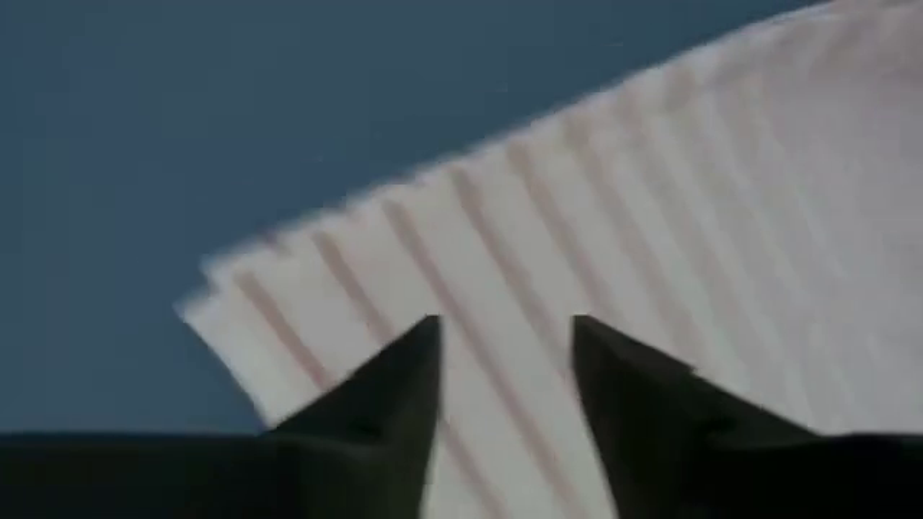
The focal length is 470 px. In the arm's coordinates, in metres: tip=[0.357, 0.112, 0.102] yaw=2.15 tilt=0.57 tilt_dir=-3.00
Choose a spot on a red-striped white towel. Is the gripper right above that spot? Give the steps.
Red-striped white towel: pixel (694, 209)
Going straight down, the gripper lands at: (423, 345)
Offset right in the image ≈ 0.153 m
Offset up in the image ≈ 0.075 m
Image right, in the arm's axes = (cos(yaw), sin(yaw)) = (cos(2.15), sin(2.15)) = (-0.547, 0.837)
Image up, in the arm's axes = (-sin(yaw), cos(yaw)) = (-0.837, -0.547)
Move = offset right × image right + offset up × image up = 0.153 × (-0.547, 0.837) + 0.075 × (-0.837, -0.547) = (-0.146, 0.087) m
Target = tip + move = (0.357, 0.112) + (-0.146, 0.087) = (0.211, 0.199) m
Length of the move = √((-0.146)² + 0.087²) = 0.170 m
Lined up (within 0.02 m)? 0.170 ≥ 0.02, so no
